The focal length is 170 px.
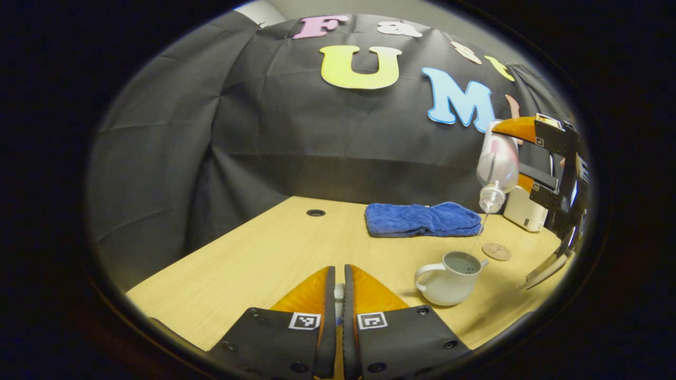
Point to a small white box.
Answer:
(523, 210)

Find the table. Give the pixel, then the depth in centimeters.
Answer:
(253, 264), 23.1 centimeters

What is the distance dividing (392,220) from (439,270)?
25.3 cm

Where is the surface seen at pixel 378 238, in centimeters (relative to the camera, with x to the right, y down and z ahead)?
(9.5, 12.1, 37.6)

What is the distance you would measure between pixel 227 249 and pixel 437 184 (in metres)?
0.698

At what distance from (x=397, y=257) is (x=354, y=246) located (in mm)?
92

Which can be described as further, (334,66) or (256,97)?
(256,97)

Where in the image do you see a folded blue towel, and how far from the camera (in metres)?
(422, 219), 0.396 metres

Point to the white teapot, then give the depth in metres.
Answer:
(449, 282), 0.148 metres

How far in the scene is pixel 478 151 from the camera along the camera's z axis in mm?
503

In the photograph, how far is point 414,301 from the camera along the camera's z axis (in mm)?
172

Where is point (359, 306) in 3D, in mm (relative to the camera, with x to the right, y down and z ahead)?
(12, 73, 75)

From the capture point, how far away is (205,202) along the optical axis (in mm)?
651

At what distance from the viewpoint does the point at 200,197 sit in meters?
0.624

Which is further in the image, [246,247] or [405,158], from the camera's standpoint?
[405,158]

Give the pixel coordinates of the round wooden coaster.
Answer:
(496, 250)

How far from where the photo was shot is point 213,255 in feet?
0.737

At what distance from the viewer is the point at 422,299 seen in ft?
0.573

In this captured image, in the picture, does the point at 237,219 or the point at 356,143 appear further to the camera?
the point at 237,219

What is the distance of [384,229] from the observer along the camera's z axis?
0.385m

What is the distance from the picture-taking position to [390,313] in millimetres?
61

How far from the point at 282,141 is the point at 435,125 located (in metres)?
0.601

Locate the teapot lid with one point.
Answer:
(339,295)
